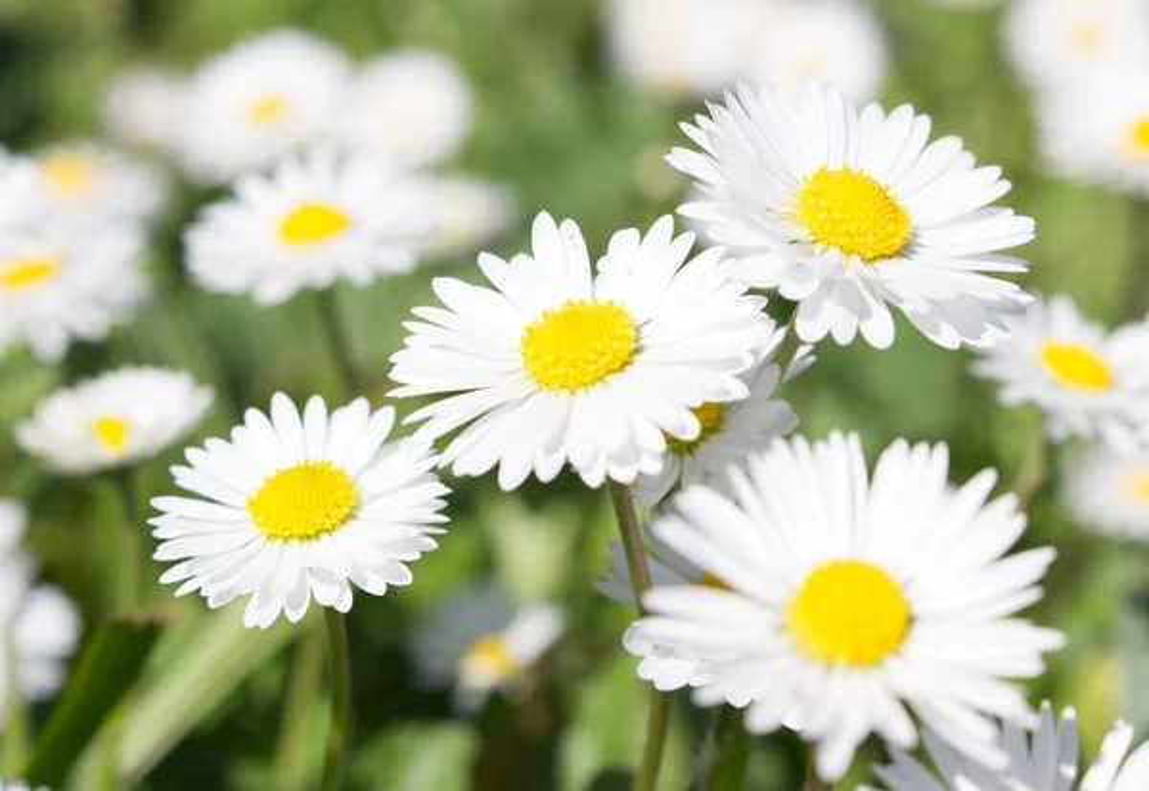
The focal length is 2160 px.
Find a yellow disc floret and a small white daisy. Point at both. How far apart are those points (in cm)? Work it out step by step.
Yellow disc floret: pixel (849, 613), depth ≈ 12.8 cm
Small white daisy: pixel (855, 598), depth ≈ 12.9 cm
Difference across the image ≈ 0.1 cm
Depth difference = 12.9 − 12.8 = 0.1 cm
Distance = √(difference across the image² + depth difference²) = √(0.1² + 0.1²) = 0.1 cm
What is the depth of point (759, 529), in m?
0.132
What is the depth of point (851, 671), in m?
0.126
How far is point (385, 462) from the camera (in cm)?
15.4
